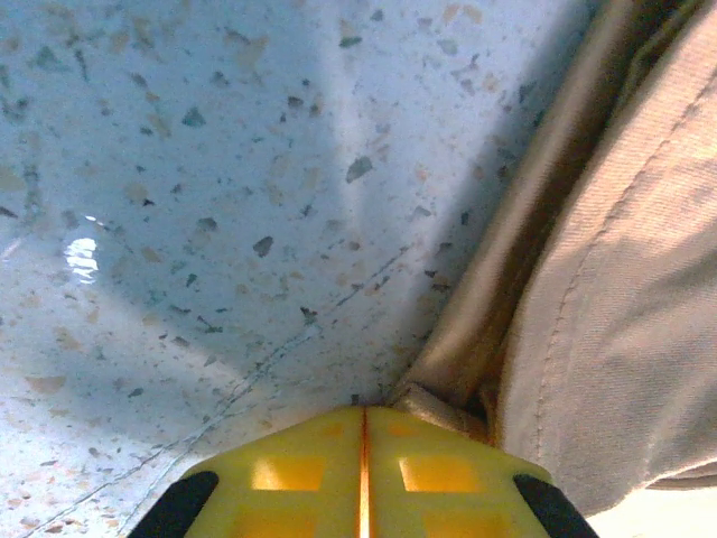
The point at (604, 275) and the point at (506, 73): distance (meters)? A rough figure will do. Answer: Around 0.04 meters, point to point.
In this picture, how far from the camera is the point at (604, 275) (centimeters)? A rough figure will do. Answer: It's roughly 8 centimeters from the lens.
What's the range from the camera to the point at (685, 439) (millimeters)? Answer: Roughly 103 millimeters from the viewpoint.
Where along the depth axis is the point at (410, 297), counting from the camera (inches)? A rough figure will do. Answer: Close to 3 inches.
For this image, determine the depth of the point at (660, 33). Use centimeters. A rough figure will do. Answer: It's 6 centimeters away.
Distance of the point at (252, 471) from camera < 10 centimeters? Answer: yep
